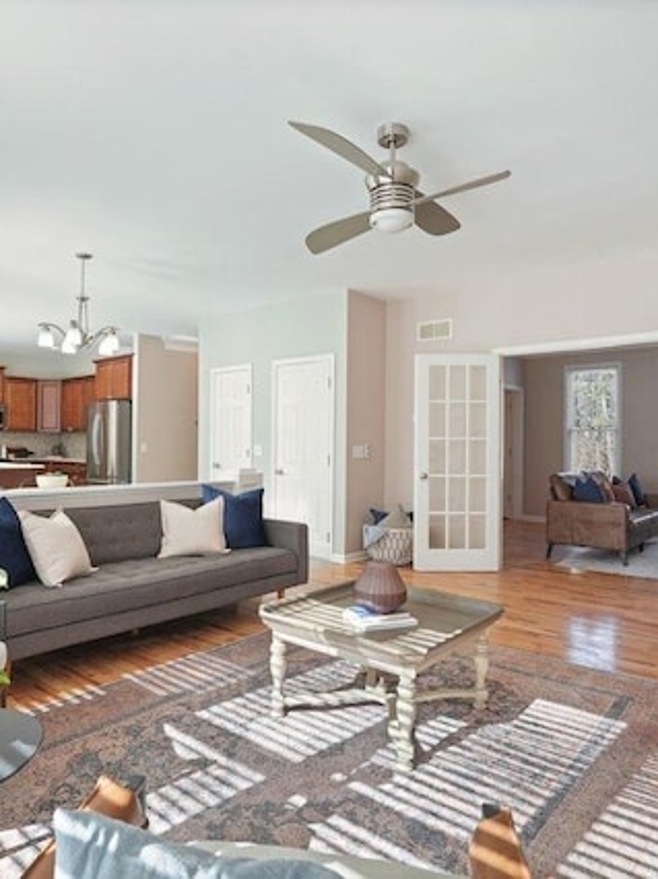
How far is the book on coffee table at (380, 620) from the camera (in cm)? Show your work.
Edge pixels: (342, 614), (417, 626)
True size ≈ 32.1 cm
Size in pixels = √((417 - 342)² + (626 - 614)²) = 76 px
Focal length ≈ 610 px
Depth = focal length · true size / size in pixels = 610 · 32.1 / 76 = 257.6 cm
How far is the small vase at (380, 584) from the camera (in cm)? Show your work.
Edge pixels: (353, 588), (408, 588)
True size ≈ 23.6 cm
Size in pixels = 408 - 353 = 55 px
Depth = focal length · true size / size in pixels = 610 · 23.6 / 55 = 261.7 cm
